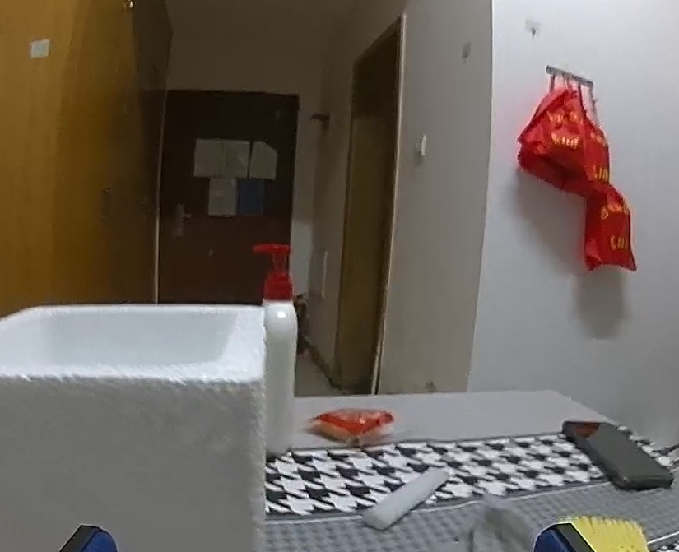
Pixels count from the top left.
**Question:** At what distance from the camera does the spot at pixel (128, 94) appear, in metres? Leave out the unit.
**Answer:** 2.303

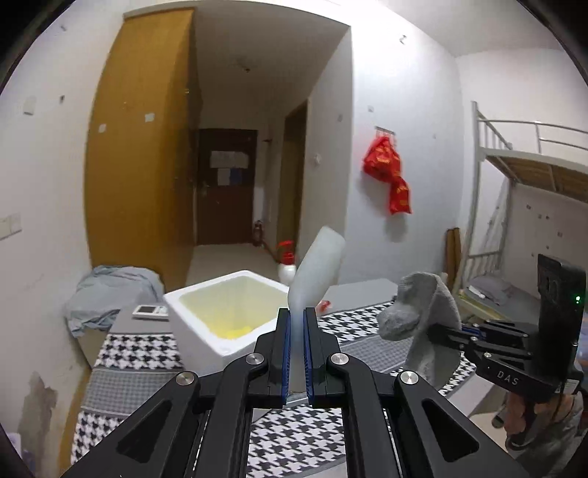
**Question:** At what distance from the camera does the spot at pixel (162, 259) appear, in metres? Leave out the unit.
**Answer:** 1.371

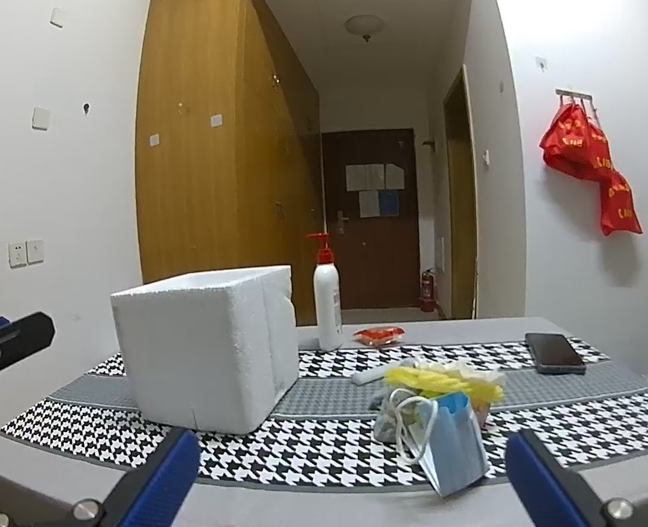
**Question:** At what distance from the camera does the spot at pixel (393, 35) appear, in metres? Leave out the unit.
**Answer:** 2.659

